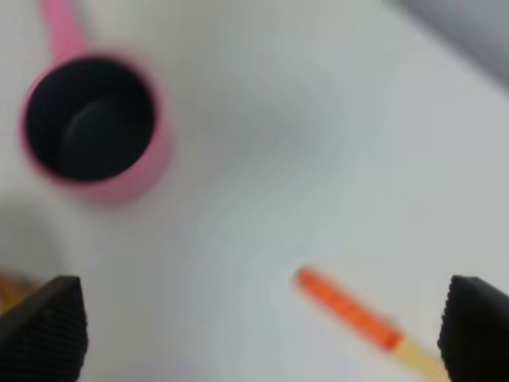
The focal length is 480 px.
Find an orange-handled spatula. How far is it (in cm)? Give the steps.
Pixel: (350, 311)
Edge pixels: (365, 338), (381, 316)
Size in pixels = √((381 − 365)² + (338 − 316)²) = 27 px
Actual size ≈ 1.8 cm
Distance from the camera = focal length × actual size / size in pixels = 480 × 1.8 / 27 = 32.0 cm
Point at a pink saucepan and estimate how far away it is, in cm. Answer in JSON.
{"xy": [91, 127], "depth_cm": 34.4}
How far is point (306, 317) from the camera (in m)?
0.320
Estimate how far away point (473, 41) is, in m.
0.377
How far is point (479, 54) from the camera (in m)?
0.383
